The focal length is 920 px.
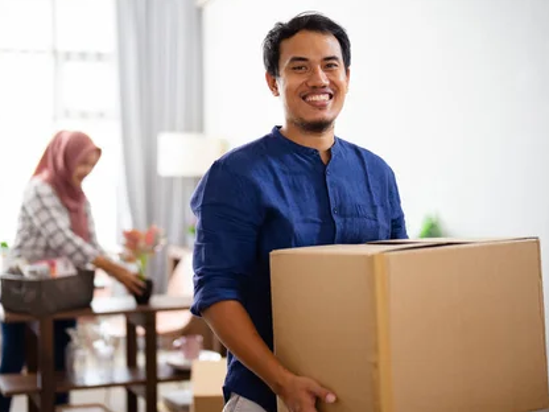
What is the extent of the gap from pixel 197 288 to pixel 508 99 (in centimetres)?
177

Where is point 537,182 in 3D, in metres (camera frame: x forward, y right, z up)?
(3.00, 0.85, 0.07)

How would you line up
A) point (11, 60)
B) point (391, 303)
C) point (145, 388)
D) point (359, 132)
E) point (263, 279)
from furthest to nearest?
1. point (11, 60)
2. point (359, 132)
3. point (145, 388)
4. point (263, 279)
5. point (391, 303)

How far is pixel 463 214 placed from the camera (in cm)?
340

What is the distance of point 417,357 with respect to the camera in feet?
4.68

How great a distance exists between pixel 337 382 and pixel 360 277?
0.60 ft

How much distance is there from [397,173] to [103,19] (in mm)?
3161

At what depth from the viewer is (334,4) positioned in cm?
440

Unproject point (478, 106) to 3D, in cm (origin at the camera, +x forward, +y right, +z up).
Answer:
(329, 72, 35)

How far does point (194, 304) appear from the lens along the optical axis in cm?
168

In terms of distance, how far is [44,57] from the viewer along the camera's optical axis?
20.1 ft

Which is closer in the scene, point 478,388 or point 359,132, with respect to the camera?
point 478,388

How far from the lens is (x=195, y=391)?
316 centimetres

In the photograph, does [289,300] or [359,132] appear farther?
[359,132]

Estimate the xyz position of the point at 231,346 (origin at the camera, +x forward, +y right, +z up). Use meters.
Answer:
(1.65, -0.08, -0.25)

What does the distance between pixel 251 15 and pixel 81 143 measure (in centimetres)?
219

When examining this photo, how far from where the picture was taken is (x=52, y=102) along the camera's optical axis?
6.15 metres

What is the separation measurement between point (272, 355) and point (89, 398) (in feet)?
11.4

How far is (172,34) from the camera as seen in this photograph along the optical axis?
21.2 feet

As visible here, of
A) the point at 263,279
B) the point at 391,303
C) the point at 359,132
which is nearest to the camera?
the point at 391,303

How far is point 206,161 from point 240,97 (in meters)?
0.45

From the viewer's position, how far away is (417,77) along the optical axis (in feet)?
12.1
